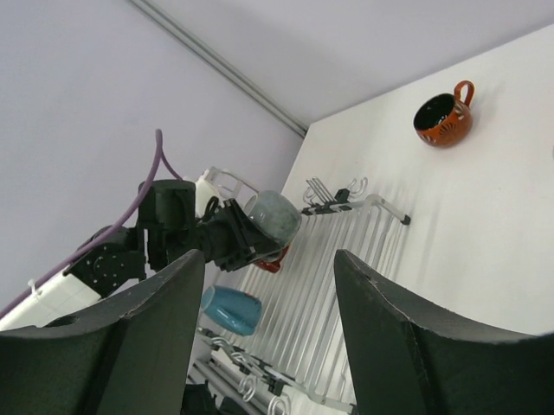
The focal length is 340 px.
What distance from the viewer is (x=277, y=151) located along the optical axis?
1034 millimetres

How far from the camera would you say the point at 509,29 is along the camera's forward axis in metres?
0.56

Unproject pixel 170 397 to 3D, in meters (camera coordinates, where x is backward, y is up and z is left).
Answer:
(-0.101, -0.056, 0.032)

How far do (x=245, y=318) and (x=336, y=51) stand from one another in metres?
0.60

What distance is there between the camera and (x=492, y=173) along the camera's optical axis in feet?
1.57

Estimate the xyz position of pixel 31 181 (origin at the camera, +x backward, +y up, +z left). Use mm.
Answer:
(-703, 59, 514)

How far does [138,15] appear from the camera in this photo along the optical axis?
0.83m

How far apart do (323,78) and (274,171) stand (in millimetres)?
306

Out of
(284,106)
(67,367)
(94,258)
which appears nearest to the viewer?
(67,367)

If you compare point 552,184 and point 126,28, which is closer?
point 552,184

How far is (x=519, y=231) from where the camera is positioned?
41.1 centimetres

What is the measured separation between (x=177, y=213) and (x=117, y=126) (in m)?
0.50

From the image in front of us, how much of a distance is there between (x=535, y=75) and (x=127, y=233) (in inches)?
24.53

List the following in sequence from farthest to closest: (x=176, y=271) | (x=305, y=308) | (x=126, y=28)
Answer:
(x=126, y=28), (x=305, y=308), (x=176, y=271)

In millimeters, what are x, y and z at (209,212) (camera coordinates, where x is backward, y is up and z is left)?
(-505, -3, 99)

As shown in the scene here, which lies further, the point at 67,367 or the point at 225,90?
the point at 225,90

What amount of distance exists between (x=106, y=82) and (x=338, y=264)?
837 millimetres

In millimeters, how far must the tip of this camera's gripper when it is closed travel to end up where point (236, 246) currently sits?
345

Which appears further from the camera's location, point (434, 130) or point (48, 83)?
point (48, 83)

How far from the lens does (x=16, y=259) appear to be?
0.68 metres

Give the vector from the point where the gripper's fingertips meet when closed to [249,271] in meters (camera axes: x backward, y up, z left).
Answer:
(-0.728, -0.137, 0.066)

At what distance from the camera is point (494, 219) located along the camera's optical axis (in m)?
0.44

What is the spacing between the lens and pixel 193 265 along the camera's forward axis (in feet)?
0.42

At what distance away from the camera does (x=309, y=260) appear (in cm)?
70.4

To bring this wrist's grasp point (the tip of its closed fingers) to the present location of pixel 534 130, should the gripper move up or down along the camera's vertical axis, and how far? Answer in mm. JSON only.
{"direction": "up", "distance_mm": 129}

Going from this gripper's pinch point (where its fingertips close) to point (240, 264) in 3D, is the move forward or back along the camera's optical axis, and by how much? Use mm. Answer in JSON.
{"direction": "forward", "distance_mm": 355}

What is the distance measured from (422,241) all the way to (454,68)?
374 mm
